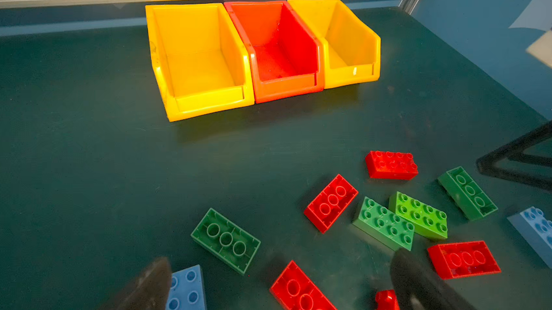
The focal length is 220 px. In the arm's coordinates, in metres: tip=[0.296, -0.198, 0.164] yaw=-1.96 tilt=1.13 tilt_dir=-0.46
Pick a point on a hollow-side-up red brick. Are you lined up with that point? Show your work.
Hollow-side-up red brick: at (303, 291)
Spot straight below the gripper: (248, 294)
Offset right in the picture: about 0.050 m
Offset up in the picture: about 0.000 m
Picture right, in the arm's axes = (cos(yaw), sin(yaw)) = (cos(-1.96), sin(-1.96)) = (-0.379, -0.925)
Picture up, in the arm's axes = (-sin(yaw), cos(yaw)) = (0.925, -0.379)
Move = offset right * picture right + offset up * picture up = 0.050 * (-0.379, -0.925) + 0.000 * (0.925, -0.379) = (-0.019, -0.046) m
Target = tip + move = (0.296, -0.198) + (-0.019, -0.046) = (0.277, -0.244) m
Distance to move = sqrt((-0.019)^2 + (-0.046)^2) = 0.050 m
Lined up (within 0.02 m)? 0.050 >= 0.02, so no
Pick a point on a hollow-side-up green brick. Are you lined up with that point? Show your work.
Hollow-side-up green brick: at (226, 239)
Spot straight below the gripper: (248, 294)
Offset right in the picture: about -0.028 m
Offset up in the picture: about 0.042 m
Picture right, in the arm's axes = (cos(yaw), sin(yaw)) = (cos(-1.96), sin(-1.96)) = (-0.379, -0.925)
Picture up, in the arm's axes = (-sin(yaw), cos(yaw)) = (0.925, -0.379)
Move = offset right * picture right + offset up * picture up = -0.028 * (-0.379, -0.925) + 0.042 * (0.925, -0.379) = (0.049, 0.010) m
Target = tip + move = (0.296, -0.198) + (0.049, 0.010) = (0.345, -0.188) m
Distance to move = sqrt(0.049^2 + 0.010^2) = 0.050 m
Lined up (within 0.02 m)? 0.050 >= 0.02, so no
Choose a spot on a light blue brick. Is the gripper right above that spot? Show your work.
Light blue brick: at (187, 290)
Spot straight below the gripper: (248, 294)
Offset right in the picture: about -0.056 m
Offset up in the picture: about 0.001 m
Picture right, in the arm's axes = (cos(yaw), sin(yaw)) = (cos(-1.96), sin(-1.96)) = (-0.379, -0.925)
Picture up, in the arm's axes = (-sin(yaw), cos(yaw)) = (0.925, -0.379)
Move = offset right * picture right + offset up * picture up = -0.056 * (-0.379, -0.925) + 0.001 * (0.925, -0.379) = (0.022, 0.051) m
Target = tip + move = (0.296, -0.198) + (0.022, 0.051) = (0.318, -0.147) m
Distance to move = sqrt(0.022^2 + 0.051^2) = 0.056 m
Lined up (within 0.02 m)? 0.056 >= 0.02, so no
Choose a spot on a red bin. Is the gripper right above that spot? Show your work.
Red bin: at (286, 89)
Spot straight below the gripper: (248, 294)
Offset right in the picture: about 0.036 m
Offset up in the picture: about 0.236 m
Picture right, in the arm's axes = (cos(yaw), sin(yaw)) = (cos(-1.96), sin(-1.96)) = (-0.379, -0.925)
Picture up, in the arm's axes = (-sin(yaw), cos(yaw)) = (0.925, -0.379)
Move = offset right * picture right + offset up * picture up = 0.036 * (-0.379, -0.925) + 0.236 * (0.925, -0.379) = (0.205, -0.123) m
Target = tip + move = (0.296, -0.198) + (0.205, -0.123) = (0.501, -0.321) m
Distance to move = sqrt(0.205^2 + (-0.123)^2) = 0.239 m
Lined up (within 0.02 m)? 0.239 >= 0.02, so no
